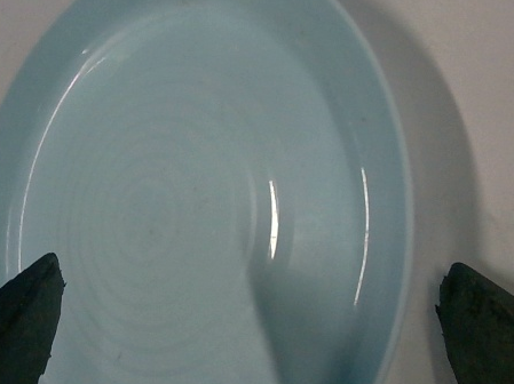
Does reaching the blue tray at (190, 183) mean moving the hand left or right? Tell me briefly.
Hmm, left.
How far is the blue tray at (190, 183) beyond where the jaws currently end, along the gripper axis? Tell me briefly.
Approx. 5.3 centimeters.
